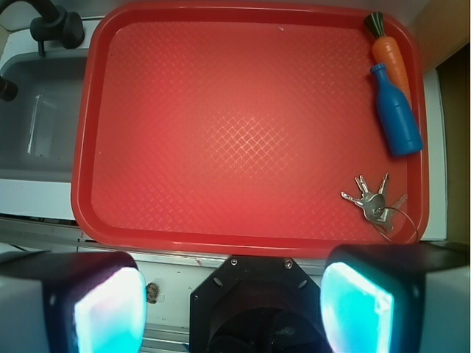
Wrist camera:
The blue bottle at x=394, y=112 width? No need to be exact.
3 cm
Looking at this photo, what's the depth of the blue bottle at x=394, y=112? No need to be exact.
26 cm
